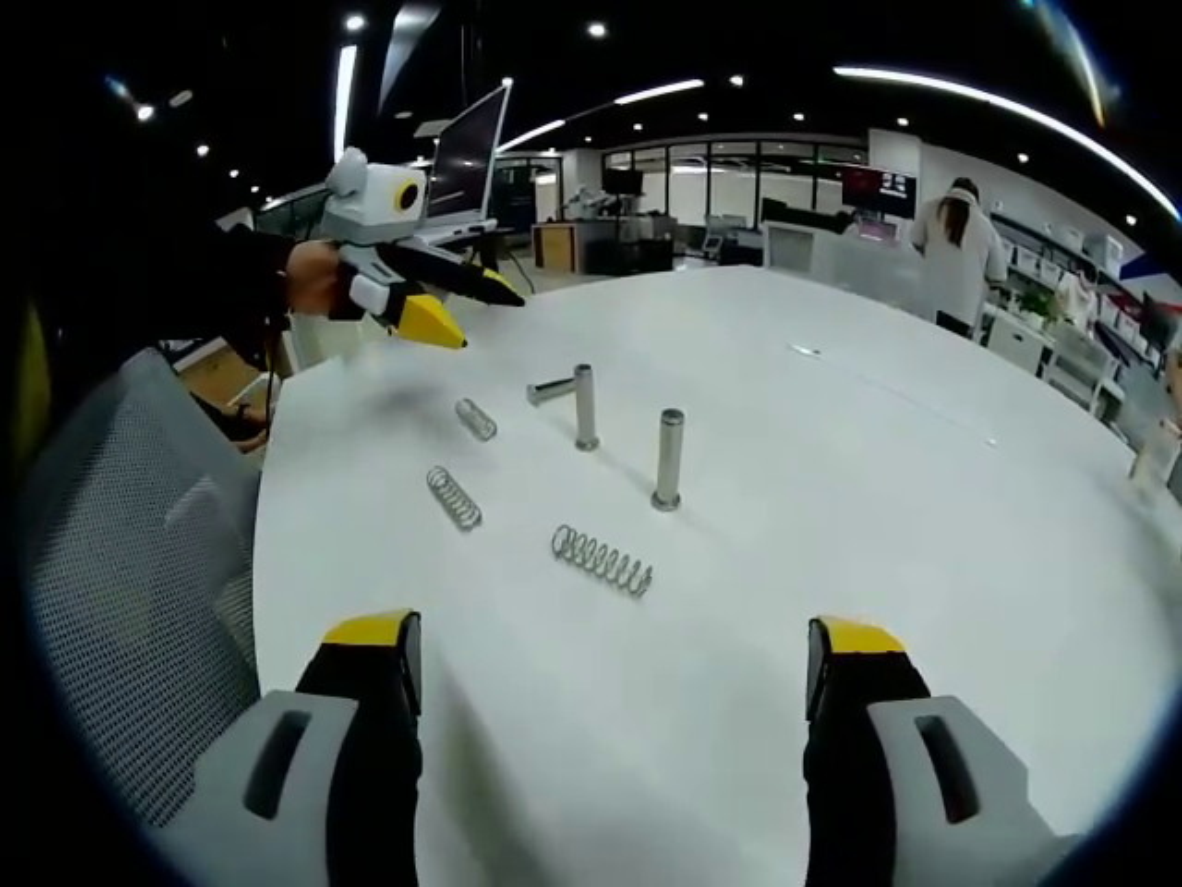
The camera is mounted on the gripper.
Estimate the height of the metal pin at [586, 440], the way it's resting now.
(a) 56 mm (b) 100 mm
(a) 56 mm
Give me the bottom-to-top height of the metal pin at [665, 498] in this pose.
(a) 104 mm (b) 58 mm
(b) 58 mm
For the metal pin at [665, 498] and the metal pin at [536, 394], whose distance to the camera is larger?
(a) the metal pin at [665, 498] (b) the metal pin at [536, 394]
(b) the metal pin at [536, 394]
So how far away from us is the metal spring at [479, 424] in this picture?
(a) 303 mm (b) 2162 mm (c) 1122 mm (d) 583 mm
(a) 303 mm
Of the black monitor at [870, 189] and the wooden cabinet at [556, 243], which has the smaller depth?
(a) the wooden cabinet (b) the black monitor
(b) the black monitor
